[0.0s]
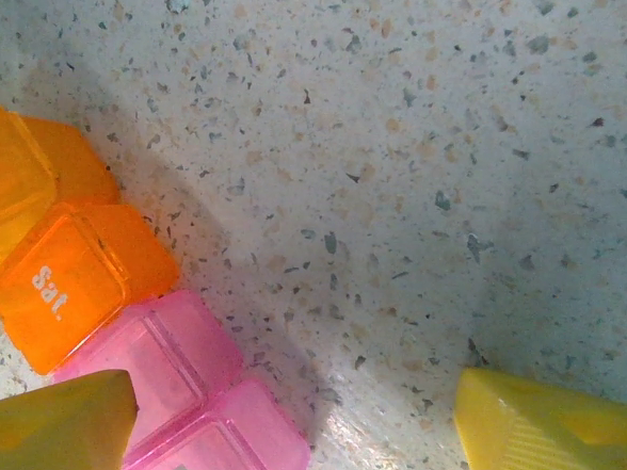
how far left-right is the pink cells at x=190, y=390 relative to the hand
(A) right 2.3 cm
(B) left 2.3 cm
(B) left 2.3 cm

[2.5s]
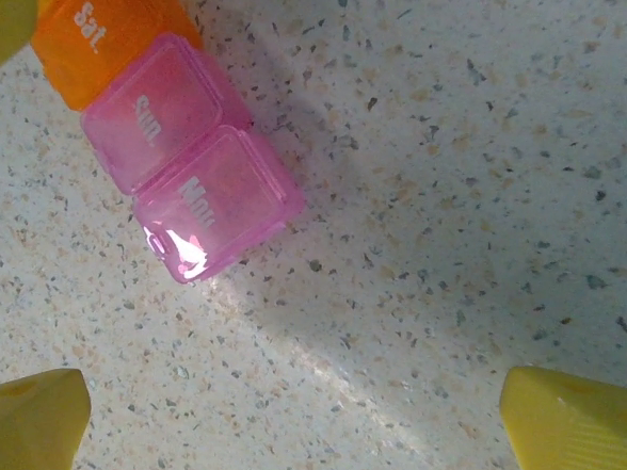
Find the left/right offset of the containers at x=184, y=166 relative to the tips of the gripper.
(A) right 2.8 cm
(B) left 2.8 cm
(B) left 2.8 cm

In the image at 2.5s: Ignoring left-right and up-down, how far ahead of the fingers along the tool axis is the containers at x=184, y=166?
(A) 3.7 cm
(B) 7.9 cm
(A) 3.7 cm

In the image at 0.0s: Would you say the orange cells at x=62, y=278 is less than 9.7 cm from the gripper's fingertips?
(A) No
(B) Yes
(B) Yes

